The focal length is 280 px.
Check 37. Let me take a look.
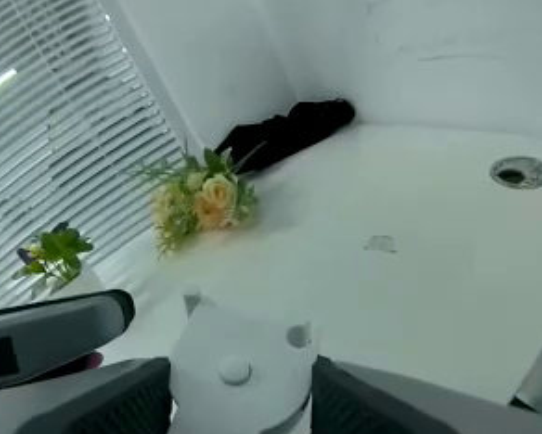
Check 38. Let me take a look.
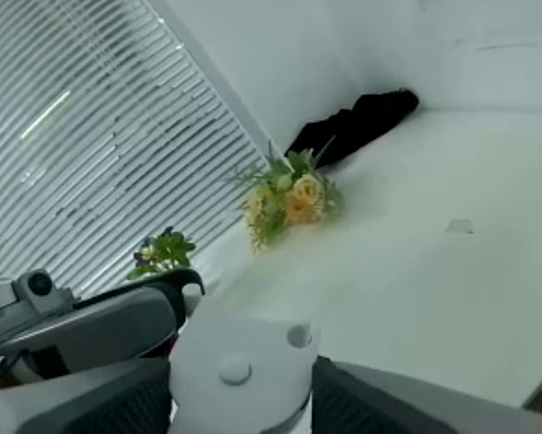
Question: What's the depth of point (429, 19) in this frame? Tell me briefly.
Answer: The camera sees point (429, 19) at a depth of 391 millimeters.

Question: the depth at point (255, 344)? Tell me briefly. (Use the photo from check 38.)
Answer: Point (255, 344) sits 97 millimeters from the camera.

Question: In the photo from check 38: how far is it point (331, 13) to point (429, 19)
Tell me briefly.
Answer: Straight-line distance, point (331, 13) to point (429, 19): 246 millimeters.

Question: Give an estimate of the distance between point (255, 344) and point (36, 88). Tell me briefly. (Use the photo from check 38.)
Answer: A string stretched from point (255, 344) to point (36, 88) would measure 712 millimeters.

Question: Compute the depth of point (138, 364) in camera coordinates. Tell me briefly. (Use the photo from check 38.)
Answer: Measured from the camera, point (138, 364) is 81 millimeters away.

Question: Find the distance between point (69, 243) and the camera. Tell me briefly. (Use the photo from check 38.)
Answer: Seen from the camera, point (69, 243) lies at a depth of 570 millimeters.

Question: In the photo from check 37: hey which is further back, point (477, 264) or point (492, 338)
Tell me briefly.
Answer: Looking at point (477, 264) and point (492, 338), the one further back is point (477, 264).

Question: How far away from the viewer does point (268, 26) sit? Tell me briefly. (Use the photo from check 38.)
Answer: The camera sees point (268, 26) at a depth of 579 millimeters.

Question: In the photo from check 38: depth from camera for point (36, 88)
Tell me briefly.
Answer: From the lens, point (36, 88) is about 467 millimeters away.

